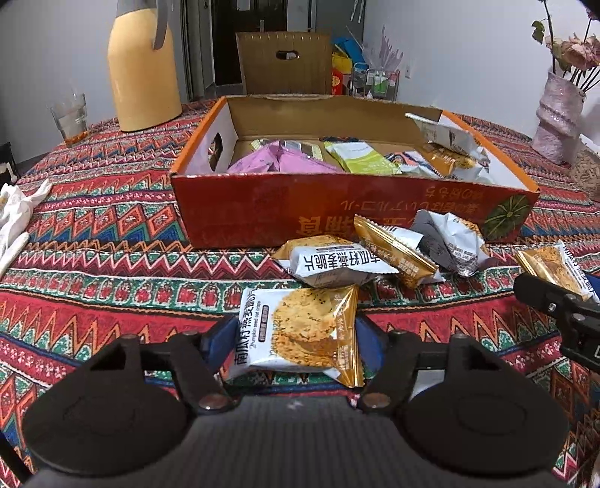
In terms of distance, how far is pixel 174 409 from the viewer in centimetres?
5.3

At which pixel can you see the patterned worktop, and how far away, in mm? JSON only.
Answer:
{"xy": [94, 270], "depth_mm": 198}

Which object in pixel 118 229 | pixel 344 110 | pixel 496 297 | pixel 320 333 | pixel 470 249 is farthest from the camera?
pixel 344 110

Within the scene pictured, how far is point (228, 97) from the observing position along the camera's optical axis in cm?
32.6

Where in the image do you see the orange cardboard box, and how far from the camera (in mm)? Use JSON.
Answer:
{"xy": [300, 210], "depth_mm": 193}

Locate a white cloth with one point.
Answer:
(19, 210)

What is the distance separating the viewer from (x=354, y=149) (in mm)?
303

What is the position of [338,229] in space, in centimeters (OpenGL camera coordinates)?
(3.2, 1.6, -20.8)

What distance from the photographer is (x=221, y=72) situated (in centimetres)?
378.1

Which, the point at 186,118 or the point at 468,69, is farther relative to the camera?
the point at 468,69

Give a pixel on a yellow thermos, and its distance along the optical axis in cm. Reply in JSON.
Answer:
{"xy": [144, 79], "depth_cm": 38.5}

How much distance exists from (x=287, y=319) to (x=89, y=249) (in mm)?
206

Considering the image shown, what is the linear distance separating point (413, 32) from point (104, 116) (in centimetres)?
285.9

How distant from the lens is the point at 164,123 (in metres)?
0.46

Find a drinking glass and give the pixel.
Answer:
(69, 116)

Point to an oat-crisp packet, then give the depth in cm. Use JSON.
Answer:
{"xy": [300, 334], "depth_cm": 13.7}

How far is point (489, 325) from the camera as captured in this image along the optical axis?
0.558ft

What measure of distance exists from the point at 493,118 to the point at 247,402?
1.27 meters

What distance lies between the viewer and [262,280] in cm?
19.9

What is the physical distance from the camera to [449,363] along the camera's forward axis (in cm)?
7.6

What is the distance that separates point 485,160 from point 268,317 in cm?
24.0

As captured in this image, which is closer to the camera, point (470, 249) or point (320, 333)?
point (320, 333)

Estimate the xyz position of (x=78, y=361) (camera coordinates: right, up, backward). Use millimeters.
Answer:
(-150, -76, -139)
